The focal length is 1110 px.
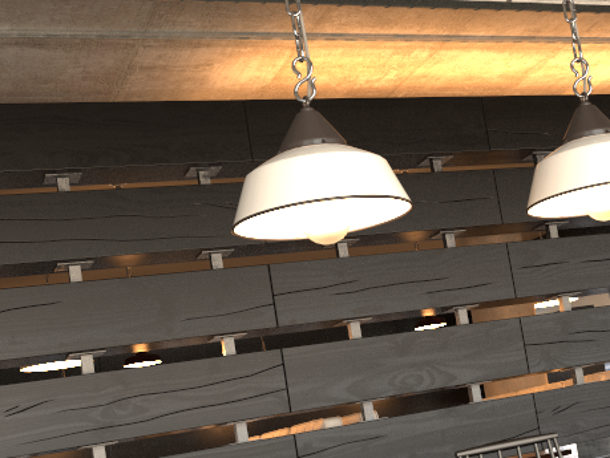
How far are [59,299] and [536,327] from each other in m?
2.21

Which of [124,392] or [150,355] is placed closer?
[124,392]

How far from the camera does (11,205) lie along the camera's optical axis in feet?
16.1

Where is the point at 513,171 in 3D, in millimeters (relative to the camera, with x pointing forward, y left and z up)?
(5627, -1063, 298)

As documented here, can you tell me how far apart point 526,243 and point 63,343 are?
7.30 feet

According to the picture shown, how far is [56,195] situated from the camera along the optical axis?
498 centimetres

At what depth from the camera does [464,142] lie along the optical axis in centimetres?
559

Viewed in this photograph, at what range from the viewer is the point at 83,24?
17.1 ft

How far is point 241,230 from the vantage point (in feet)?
7.65

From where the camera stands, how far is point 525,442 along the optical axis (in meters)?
3.36

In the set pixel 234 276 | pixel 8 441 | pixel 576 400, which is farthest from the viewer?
pixel 576 400

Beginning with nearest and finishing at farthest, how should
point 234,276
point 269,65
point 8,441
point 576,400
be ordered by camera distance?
point 8,441, point 234,276, point 576,400, point 269,65

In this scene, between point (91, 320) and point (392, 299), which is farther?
point (392, 299)

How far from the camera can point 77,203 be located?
499cm

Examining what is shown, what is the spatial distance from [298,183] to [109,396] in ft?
9.59

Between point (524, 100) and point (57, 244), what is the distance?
239cm

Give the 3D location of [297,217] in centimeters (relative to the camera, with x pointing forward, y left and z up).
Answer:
(244, 1, 2)

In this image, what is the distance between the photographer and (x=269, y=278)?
5145mm

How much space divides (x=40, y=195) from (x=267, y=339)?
20.6ft

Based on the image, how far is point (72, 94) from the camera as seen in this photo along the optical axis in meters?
6.08

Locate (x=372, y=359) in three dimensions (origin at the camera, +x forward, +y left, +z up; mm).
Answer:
(5185, -319, -605)

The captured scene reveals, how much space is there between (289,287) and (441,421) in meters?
0.96

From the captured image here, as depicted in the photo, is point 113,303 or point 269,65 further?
point 269,65
